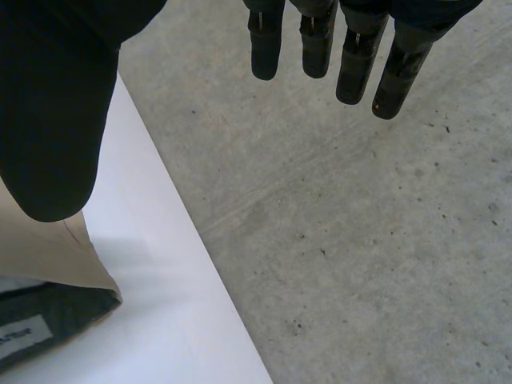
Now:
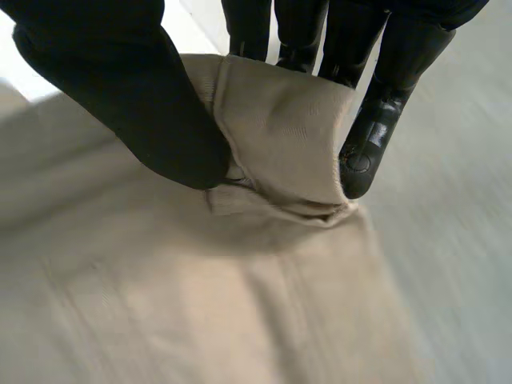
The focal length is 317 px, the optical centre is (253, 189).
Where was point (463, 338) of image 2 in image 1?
[439, 274]
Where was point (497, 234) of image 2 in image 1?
[445, 147]
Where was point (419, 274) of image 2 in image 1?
[375, 215]
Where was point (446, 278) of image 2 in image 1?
[404, 212]
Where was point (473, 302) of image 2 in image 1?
[439, 231]
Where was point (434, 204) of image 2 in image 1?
[372, 130]
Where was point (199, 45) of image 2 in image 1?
out of view
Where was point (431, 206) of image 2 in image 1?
[369, 134]
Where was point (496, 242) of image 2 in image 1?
[446, 156]
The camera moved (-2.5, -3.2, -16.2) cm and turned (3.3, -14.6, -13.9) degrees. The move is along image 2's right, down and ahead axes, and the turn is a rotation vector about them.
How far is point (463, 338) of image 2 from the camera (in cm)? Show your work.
Match in image 1: (439, 274)
Lens distortion: small
Without the rotation = (439, 274) rotated by (-3.3, 14.6, 13.9) degrees = (538, 378)
Parallax in x = 538 − 463 = 75 px
Pixels from centre = 538 − 253 = 285 px
Depth = (focal length × move right − pixels from centre × move ahead) / parallax = (317 × (-2.5) − 285 × (-16.2)) / 75 = (-792.5 − (-4617)) / 75 = 3824.5 / 75 = 51.0 cm
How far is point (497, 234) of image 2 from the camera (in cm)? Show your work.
Match in image 1: (445, 147)
Lens distortion: small
Without the rotation = (445, 147) rotated by (-3.3, 14.6, 13.9) degrees = (581, 227)
Parallax in x = 581 − 497 = 84 px
Pixels from centre = 581 − 253 = 328 px
Depth = (focal length × move right − pixels from centre × move ahead) / parallax = (317 × (-2.5) − 328 × (-16.2)) / 84 = (-792.5 − (-5313.6)) / 84 = 4521.1 / 84 = 53.8 cm
